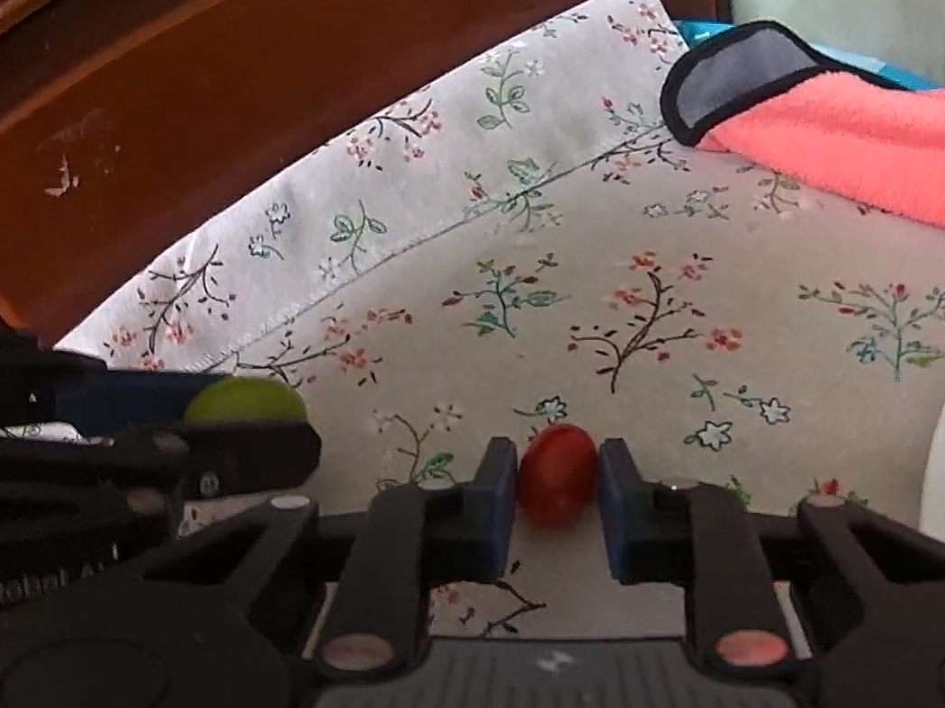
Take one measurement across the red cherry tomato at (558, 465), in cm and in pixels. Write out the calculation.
Physical size ≈ 2.8 cm
Edge pixels: (553, 531), (562, 423)
Apparent size = √((562 − 553)² + (531 − 423)²) = 108 px
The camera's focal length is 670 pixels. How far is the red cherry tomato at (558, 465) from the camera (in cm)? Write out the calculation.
Depth = focal length × physical size / apparent size = 670 × 2.8 / 108 = 17.4 cm
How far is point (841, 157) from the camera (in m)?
0.236
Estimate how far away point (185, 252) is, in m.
0.246
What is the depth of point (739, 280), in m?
0.219
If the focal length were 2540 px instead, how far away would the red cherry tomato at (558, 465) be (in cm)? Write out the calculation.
Depth = focal length × physical size / apparent size = 2540 × 2.8 / 108 = 65.9 cm
